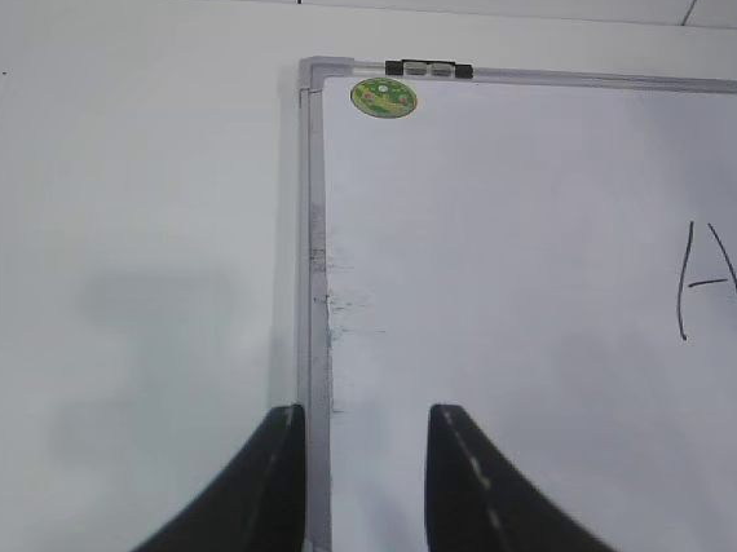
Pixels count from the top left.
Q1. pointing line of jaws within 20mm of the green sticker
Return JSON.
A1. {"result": false}

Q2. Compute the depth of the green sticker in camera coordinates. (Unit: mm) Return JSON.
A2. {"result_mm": 521}

